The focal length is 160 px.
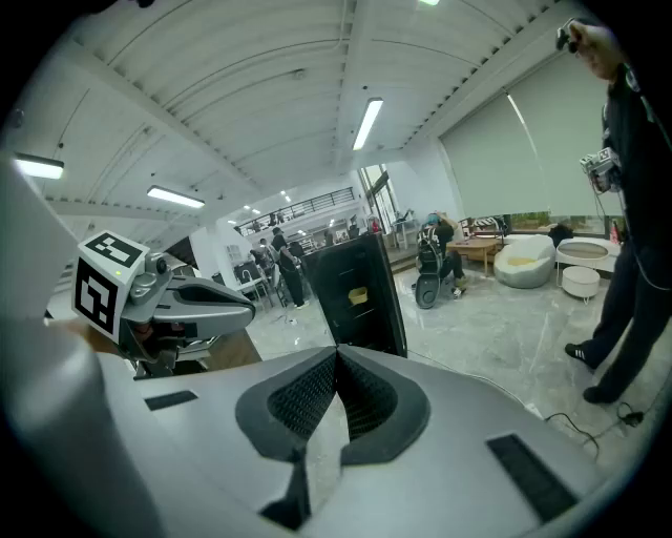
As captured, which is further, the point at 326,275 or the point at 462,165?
the point at 462,165

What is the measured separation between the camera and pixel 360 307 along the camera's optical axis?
968 mm

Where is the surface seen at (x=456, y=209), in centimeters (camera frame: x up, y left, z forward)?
(123.6, -249.0, 276.4)

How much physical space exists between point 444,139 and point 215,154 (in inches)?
161.99

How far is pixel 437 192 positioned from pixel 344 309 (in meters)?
3.64

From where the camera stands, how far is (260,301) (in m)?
3.57

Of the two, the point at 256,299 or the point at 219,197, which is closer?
the point at 219,197

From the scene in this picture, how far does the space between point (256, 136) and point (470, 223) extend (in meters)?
4.05

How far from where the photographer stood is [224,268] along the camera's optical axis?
3.56 metres

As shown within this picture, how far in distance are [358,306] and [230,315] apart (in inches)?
34.48

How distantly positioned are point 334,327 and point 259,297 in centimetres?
330.2

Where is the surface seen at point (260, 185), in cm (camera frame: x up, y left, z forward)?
(194.6, 178.6, 326.2)

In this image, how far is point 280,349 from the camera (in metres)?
1.87

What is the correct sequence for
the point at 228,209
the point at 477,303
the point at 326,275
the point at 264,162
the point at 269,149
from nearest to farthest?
the point at 326,275
the point at 477,303
the point at 269,149
the point at 264,162
the point at 228,209

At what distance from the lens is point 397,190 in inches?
178.74

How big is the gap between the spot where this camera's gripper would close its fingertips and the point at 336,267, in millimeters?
809

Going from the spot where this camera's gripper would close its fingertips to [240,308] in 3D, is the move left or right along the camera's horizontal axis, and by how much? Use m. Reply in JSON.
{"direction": "left", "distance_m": 0.101}

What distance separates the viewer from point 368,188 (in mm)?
5335

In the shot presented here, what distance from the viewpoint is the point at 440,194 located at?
300.7cm

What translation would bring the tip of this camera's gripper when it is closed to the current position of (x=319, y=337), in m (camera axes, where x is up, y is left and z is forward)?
(-0.829, 0.217, 1.815)

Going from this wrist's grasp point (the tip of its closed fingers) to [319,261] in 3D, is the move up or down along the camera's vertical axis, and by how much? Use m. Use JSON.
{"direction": "up", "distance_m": 0.093}

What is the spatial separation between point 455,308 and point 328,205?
4906 millimetres

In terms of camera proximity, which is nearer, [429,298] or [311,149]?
[429,298]

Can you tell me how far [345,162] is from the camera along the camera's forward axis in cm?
351.2

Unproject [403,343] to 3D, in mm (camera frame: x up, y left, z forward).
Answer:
(-539, -480, 1039)

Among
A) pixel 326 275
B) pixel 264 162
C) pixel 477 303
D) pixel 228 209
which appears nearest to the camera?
pixel 326 275

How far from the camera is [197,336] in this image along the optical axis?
0.12 metres
